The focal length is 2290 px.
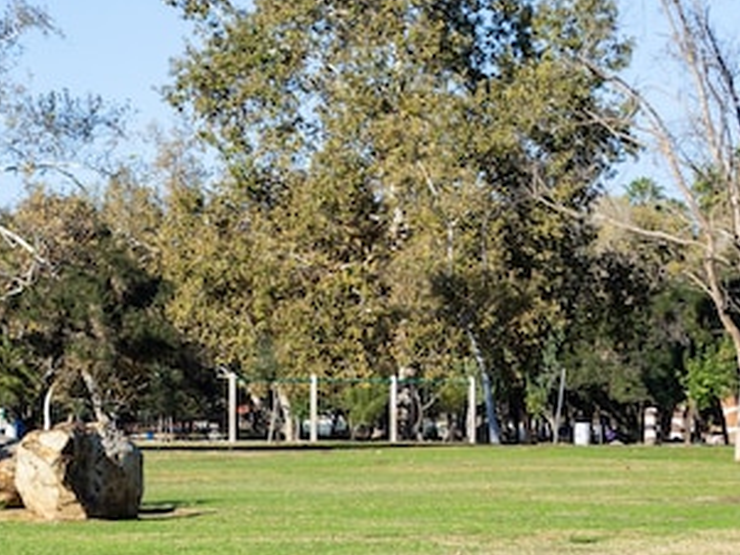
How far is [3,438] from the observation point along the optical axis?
101 ft

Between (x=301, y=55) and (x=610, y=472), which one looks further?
(x=301, y=55)

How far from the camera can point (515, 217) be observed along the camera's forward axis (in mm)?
72866

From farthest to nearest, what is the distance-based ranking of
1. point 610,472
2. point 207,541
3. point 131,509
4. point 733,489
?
point 610,472, point 733,489, point 131,509, point 207,541

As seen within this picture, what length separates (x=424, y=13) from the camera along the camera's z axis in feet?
240

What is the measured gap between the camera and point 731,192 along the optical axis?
54228mm

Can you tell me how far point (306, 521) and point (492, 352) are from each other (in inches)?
2022

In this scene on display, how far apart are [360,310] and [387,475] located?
27.6m

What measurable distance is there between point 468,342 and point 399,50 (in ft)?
31.7

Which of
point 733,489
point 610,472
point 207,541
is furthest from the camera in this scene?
point 610,472

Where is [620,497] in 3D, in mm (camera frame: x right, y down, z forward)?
(3725, 3277, 34358)

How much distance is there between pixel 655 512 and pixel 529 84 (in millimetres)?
40753

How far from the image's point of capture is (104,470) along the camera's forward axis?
28.7 m

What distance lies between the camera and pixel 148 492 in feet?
122

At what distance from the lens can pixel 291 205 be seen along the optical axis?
72.5 m

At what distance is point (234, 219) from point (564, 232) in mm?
10675

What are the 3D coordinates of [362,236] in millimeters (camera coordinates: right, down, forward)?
(-239, -1294, 73471)

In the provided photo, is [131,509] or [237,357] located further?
[237,357]

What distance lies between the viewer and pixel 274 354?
79.8 m

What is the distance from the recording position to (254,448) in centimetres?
7247

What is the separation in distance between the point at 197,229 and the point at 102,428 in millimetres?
44716

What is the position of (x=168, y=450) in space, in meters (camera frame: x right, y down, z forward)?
(-6.26, 5.39, 70.98)
